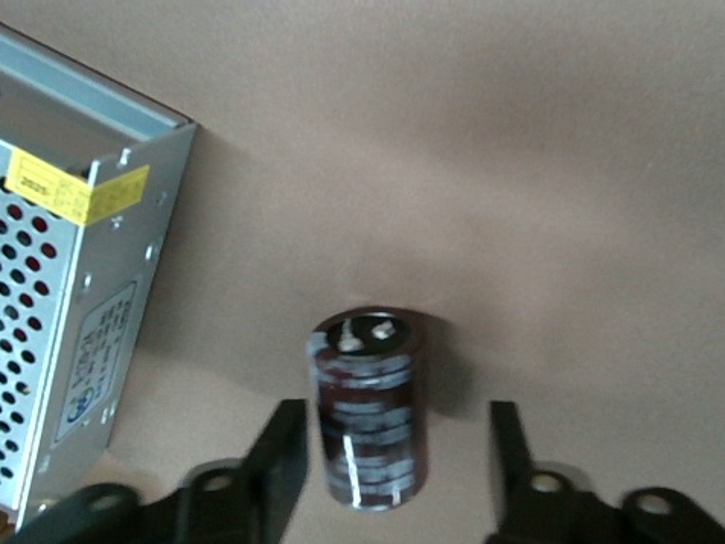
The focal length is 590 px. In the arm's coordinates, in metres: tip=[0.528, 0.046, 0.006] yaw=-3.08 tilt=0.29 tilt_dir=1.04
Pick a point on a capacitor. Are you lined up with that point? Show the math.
Capacitor: pixel (370, 409)
Going straight down, the gripper lands at: (395, 452)
Offset right in the image ≈ -0.002 m
Offset up in the image ≈ 0.025 m
Image right, in the arm's axes = (cos(yaw), sin(yaw)) = (cos(-3.08), sin(-3.08)) = (-0.998, -0.062)
Image up, in the arm's axes = (-sin(yaw), cos(yaw)) = (0.062, -0.998)
Move = offset right · image right + offset up · image up = -0.002 · (-0.998, -0.062) + 0.025 · (0.062, -0.998) = (0.004, -0.025) m
Target = tip + move = (0.528, 0.046) + (0.004, -0.025) = (0.532, 0.021) m
Length of the move = √(0.004² + (-0.025)²) = 0.025 m
Lined up (within 0.02 m)? 0.025 ≥ 0.02, so no
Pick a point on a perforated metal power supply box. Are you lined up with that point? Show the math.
Perforated metal power supply box: pixel (32, 299)
Going straight down, the gripper lands at: (395, 452)
Offset right in the image ≈ -0.078 m
Offset up in the image ≈ 0.055 m
Image right, in the arm's axes = (cos(yaw), sin(yaw)) = (cos(-3.08), sin(-3.08)) = (-0.998, -0.062)
Image up, in the arm's axes = (-sin(yaw), cos(yaw)) = (0.062, -0.998)
Move = offset right · image right + offset up · image up = -0.078 · (-0.998, -0.062) + 0.055 · (0.062, -0.998) = (0.081, -0.050) m
Target = tip + move = (0.528, 0.046) + (0.081, -0.050) = (0.609, -0.004) m
Length of the move = √(0.081² + (-0.050)²) = 0.095 m
Lined up (within 0.02 m)? 0.095 ≥ 0.02, so no
